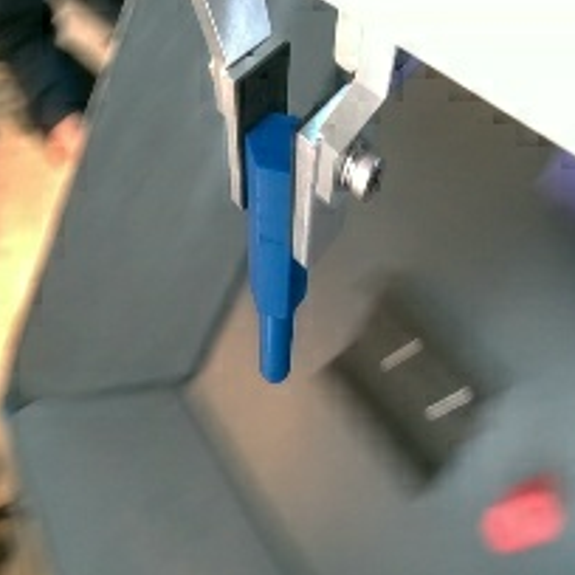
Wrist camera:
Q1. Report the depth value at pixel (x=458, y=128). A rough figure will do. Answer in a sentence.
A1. From where the picture was taken, pixel (x=458, y=128) is about 41 cm away.

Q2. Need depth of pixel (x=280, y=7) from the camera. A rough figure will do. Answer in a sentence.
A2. Looking through the camera, pixel (x=280, y=7) is about 46 cm away.

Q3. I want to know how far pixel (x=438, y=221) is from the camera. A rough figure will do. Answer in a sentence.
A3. Looking through the camera, pixel (x=438, y=221) is about 41 cm away.

